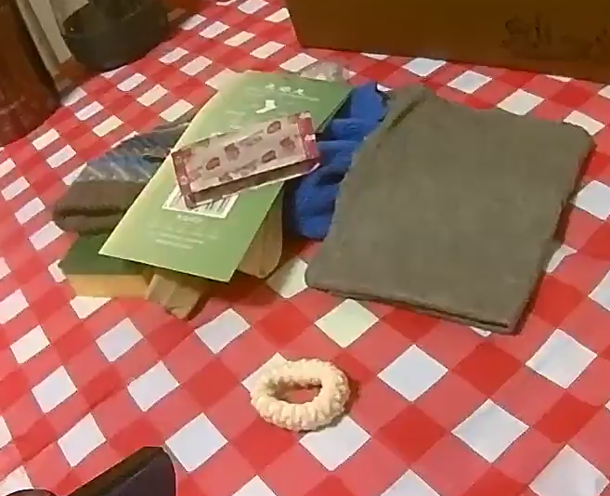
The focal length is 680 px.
**Question:** Can you tell if point 202,415 is more than 200 millimeters away from the camera?
[A] Yes [B] No
**Answer:** A

**Question:** Looking at this photo, what's the depth of point 562,89?
[A] 1053 millimeters [B] 492 millimeters
**Answer:** B

**Question:** How far do you reckon point 308,30 is from point 245,365?
[A] 153 millimeters [B] 358 millimeters [C] 234 millimeters
**Answer:** B

**Question:** What's the depth of point 443,58 in this frame?
[A] 75 millimeters [B] 147 millimeters [C] 287 millimeters [D] 561 millimeters
**Answer:** D

**Question:** Which is nearer to the camera, would you say: point 533,197 or point 133,3?
[A] point 533,197 [B] point 133,3
**Answer:** A

